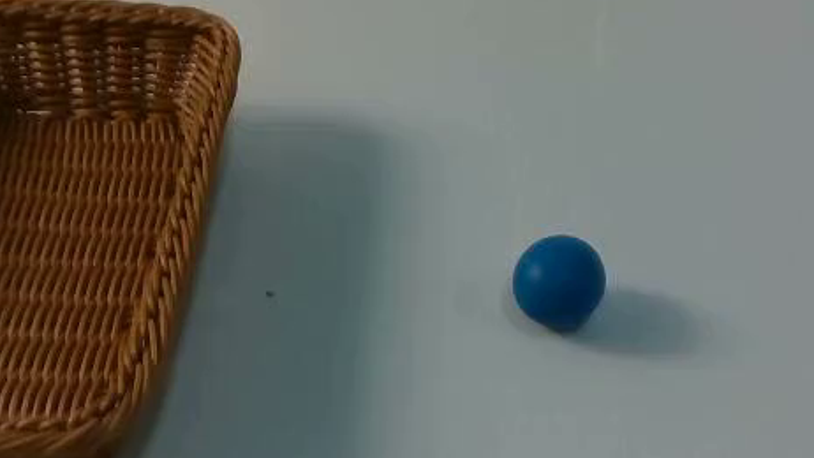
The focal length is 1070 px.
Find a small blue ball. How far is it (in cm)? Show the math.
Location: (561, 282)
Edge pixels: (531, 320), (586, 242)
Size in pixels = √((586 - 531)² + (320 - 242)²) = 95 px
Physical size ≈ 4.4 cm
Distance from the camera = focal length · physical size / size in pixels = 1070 · 4.4 / 95 = 49.6 cm
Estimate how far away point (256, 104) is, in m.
0.65
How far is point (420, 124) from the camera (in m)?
0.63
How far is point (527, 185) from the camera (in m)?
0.59
